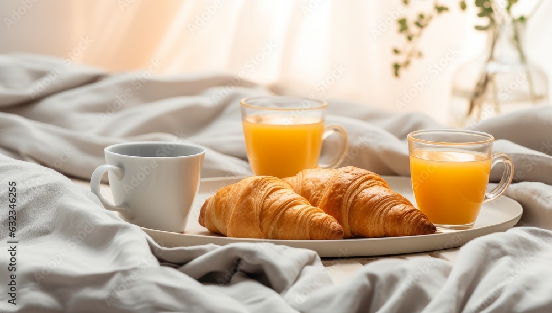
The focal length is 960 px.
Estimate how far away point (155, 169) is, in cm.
83.3
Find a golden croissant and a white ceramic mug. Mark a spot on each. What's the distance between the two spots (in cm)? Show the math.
Golden croissant: at (360, 202), depth ≈ 82.9 cm
White ceramic mug: at (152, 182), depth ≈ 83.7 cm
Offset in the image plane ≈ 18.2 cm
Depth offset = 83.7 − 82.9 = 0.8 cm
Distance = √(offset in the image plane² + depth offset²) = √(18.2² + 0.8²) = 18.2 cm
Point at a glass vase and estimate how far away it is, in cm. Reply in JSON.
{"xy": [498, 79], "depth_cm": 128.3}
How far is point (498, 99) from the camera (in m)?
1.28
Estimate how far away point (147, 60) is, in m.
1.61
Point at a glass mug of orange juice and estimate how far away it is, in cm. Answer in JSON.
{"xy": [287, 134], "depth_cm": 98.9}
